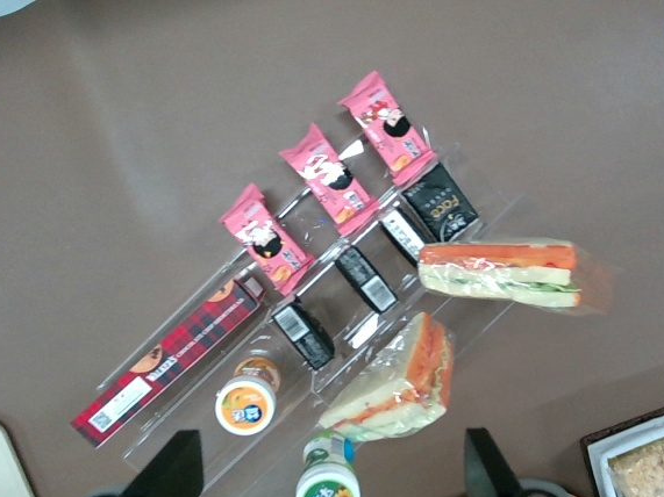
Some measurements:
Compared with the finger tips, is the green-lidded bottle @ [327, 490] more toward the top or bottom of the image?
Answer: bottom
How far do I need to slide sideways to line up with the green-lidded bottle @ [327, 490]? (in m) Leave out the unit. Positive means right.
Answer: -0.024
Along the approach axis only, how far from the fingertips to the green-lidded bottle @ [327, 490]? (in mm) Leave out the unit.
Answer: 203
